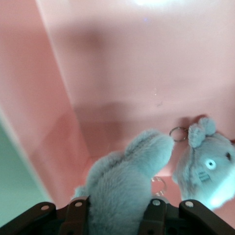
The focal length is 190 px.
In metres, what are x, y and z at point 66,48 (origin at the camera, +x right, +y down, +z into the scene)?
(-0.056, -0.078, 0.217)

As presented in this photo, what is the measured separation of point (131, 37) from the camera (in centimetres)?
19.9

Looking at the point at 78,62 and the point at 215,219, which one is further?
the point at 78,62

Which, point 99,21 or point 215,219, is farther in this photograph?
point 99,21

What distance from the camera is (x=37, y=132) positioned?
0.19 m

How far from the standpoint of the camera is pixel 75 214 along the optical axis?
106 mm

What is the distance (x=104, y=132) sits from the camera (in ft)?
0.88

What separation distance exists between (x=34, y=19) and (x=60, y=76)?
63 mm

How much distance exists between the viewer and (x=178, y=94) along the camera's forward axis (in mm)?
223

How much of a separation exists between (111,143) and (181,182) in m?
0.11

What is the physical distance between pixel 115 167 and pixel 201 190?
4.58 inches

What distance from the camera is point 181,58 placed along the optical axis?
20.2 cm

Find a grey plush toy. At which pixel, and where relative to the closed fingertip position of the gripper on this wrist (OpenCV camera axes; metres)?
(122, 181), offset (0.000, -0.019, -0.043)

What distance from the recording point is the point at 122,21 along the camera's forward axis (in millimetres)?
193

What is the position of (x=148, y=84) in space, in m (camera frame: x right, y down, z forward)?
(0.036, -0.040, 0.223)

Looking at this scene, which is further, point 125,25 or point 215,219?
point 125,25

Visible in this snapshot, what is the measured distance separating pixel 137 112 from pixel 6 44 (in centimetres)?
15.2

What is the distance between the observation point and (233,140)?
0.24 m
